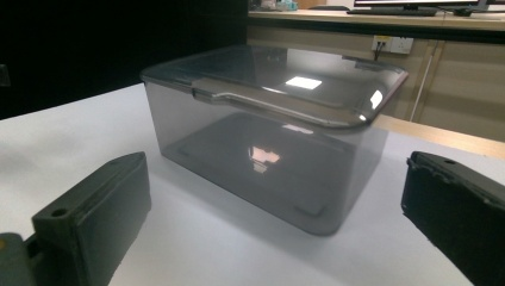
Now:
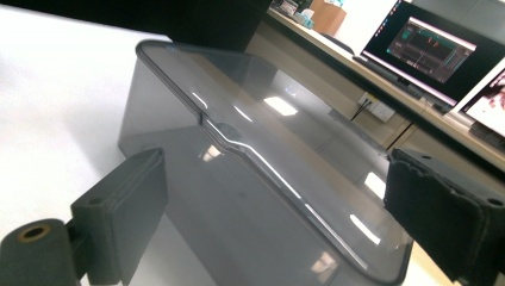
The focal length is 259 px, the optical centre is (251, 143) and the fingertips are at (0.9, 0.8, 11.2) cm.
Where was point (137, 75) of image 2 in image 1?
[149, 96]
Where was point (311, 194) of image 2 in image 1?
[278, 100]
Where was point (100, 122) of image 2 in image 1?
[143, 145]
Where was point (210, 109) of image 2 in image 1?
[198, 84]
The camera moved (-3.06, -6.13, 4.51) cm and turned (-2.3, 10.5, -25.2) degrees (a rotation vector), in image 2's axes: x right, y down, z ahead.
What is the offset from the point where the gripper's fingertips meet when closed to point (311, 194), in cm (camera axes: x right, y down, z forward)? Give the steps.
In image 1: (278, 100)
Lens distortion: small
Without the rotation = (278, 100) rotated by (2.3, -10.5, 25.2) degrees = (250, 95)
Shift in y = 95 − 194 = -99 px
Pixels from centre = 95 − 143 = -48 px
Depth = (focal length × move down − pixels from centre × move ahead) / shift = (259 × (-6.13) − (-48) × 4.51) / (-99) = (-1587.67 − (-216.48)) / (-99) = -1371.19 / (-99) = 13.9 cm
Right of the camera = (x − centre x) × depth / focal length = (311 − 251) × 13.9 / 259 = 3.2 cm
Down from the camera = (y − centre y) × depth / focal length = (194 − 143) × 13.9 / 259 = 2.7 cm
From the fingertips = (right, down, depth) − fingertips = (3.2, 2.7, 13.9) − (0.9, 0.8, 11.2) = (2.3, 1.9, 2.7) cm
Is that point where the fingertips would close? no
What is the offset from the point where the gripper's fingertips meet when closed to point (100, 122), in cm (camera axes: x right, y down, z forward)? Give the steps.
In image 1: (143, 145)
Lens distortion: small
Without the rotation = (143, 145) rotated by (2.3, -10.5, 25.2) degrees = (96, 73)
Shift in y = 73 − 122 = -49 px
Pixels from centre = 73 − 143 = -70 px
Depth = (focal length × move down − pixels from centre × move ahead) / shift = (259 × (-6.13) − (-70) × 4.51) / (-49) = (-1587.67 − (-315.7)) / (-49) = -1271.97 / (-49) = 26.0 cm
Right of the camera = (x − centre x) × depth / focal length = (100 − 251) × 26.0 / 259 = -15.2 cm
Down from the camera = (y − centre y) × depth / focal length = (122 − 143) × 26.0 / 259 = -2.1 cm
From the fingertips = (right, down, depth) − fingertips = (-15.2, -2.1, 26.0) − (0.9, 0.8, 11.2) = (-16.1, -2.9, 14.8) cm
Is that point where the fingertips would close? no
